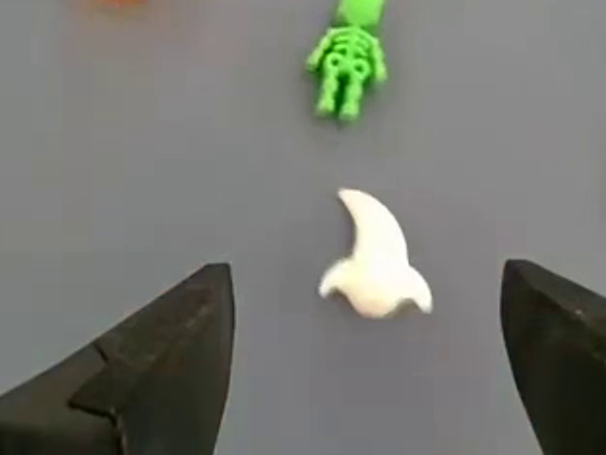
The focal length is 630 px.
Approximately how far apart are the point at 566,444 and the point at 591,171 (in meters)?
0.104

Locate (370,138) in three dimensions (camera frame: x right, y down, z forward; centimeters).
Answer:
(1.8, -2.3, 16.3)

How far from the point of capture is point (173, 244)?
15.5 centimetres

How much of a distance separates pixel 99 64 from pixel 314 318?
83 mm

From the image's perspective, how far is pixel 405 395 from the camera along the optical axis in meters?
0.160

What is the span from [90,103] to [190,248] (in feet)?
0.145

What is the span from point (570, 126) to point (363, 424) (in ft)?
0.317

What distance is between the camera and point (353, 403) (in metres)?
0.158

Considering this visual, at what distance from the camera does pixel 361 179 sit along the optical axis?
16.2cm

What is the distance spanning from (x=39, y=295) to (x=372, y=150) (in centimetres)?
9.0

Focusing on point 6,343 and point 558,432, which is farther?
point 6,343

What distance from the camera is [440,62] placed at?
167 mm

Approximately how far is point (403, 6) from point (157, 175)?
79 millimetres

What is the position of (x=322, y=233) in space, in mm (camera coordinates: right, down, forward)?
(5, 1, 160)

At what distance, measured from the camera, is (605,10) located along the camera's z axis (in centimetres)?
17.4

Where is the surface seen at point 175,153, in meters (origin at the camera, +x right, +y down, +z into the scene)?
(-0.032, -0.019, 0.157)

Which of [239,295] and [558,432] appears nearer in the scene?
[558,432]

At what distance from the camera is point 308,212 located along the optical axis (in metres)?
0.160

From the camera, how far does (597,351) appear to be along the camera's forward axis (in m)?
0.077

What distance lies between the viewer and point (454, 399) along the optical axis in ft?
0.528

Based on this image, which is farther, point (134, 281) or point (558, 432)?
point (134, 281)
